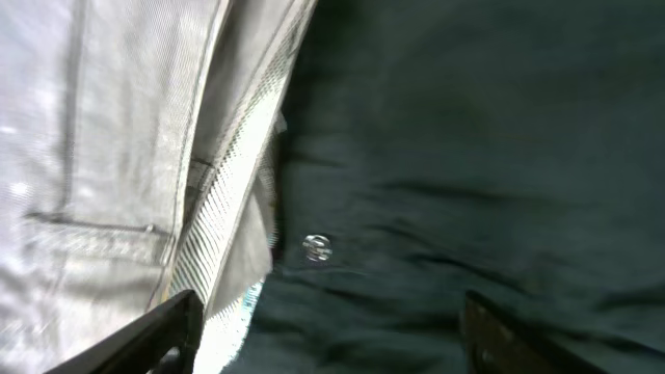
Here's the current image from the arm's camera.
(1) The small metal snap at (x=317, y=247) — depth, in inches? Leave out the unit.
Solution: 8.1
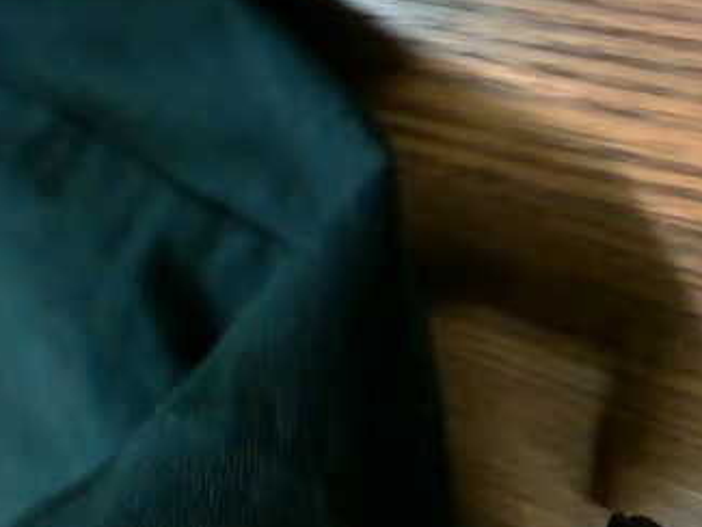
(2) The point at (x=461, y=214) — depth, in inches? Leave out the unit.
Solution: 3.8
